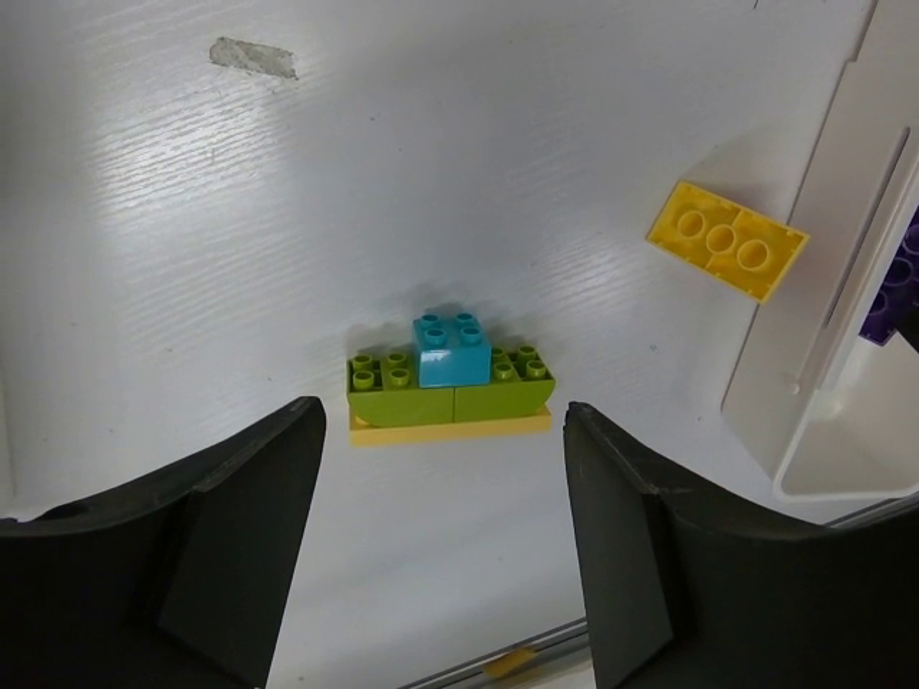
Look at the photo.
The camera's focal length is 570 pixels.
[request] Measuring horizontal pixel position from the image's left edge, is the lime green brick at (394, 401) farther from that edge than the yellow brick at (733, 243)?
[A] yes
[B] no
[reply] B
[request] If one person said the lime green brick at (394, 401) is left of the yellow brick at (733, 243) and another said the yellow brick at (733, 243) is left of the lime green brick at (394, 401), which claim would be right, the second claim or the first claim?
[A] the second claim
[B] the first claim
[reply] B
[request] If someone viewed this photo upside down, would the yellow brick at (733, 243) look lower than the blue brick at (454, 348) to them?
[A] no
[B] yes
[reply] B
